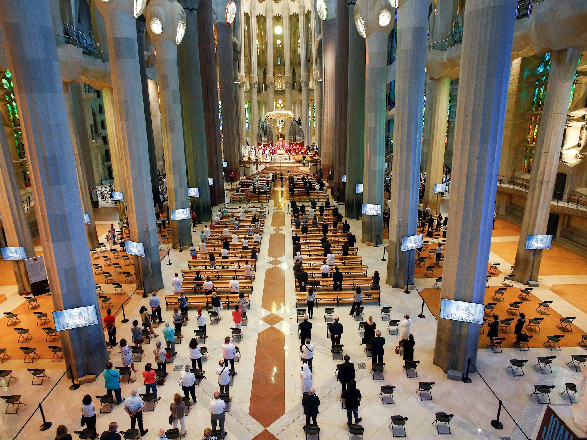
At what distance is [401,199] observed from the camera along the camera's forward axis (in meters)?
15.6

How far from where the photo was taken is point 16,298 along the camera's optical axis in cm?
1592

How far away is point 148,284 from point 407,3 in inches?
636

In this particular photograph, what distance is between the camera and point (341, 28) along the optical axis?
29.5m

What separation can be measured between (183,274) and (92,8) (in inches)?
946

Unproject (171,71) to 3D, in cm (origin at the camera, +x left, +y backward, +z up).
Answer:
(723, -2051, 877)

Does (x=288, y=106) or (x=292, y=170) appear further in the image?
(x=288, y=106)

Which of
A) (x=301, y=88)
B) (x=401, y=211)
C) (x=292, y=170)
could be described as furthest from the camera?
(x=301, y=88)

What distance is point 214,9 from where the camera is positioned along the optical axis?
36818mm

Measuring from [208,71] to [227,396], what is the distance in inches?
1060

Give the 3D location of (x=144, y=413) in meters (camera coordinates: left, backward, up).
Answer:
(3.89, -9.05, -5.05)

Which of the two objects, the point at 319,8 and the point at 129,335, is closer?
the point at 129,335

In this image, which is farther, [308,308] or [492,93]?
[308,308]

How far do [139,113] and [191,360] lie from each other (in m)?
10.4

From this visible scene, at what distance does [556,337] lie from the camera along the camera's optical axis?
11.4 metres

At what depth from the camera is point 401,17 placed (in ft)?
47.8

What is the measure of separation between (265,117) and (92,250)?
38.9 meters

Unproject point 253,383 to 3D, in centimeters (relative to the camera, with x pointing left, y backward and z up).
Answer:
(117, -1014, -473)

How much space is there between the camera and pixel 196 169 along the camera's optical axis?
2609 cm

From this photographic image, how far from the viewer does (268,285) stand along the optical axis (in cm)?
1633

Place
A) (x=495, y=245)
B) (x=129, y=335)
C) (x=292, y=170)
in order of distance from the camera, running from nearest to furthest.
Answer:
(x=129, y=335) → (x=495, y=245) → (x=292, y=170)

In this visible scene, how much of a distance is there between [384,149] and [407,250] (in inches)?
301

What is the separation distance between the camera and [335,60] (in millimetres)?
32271
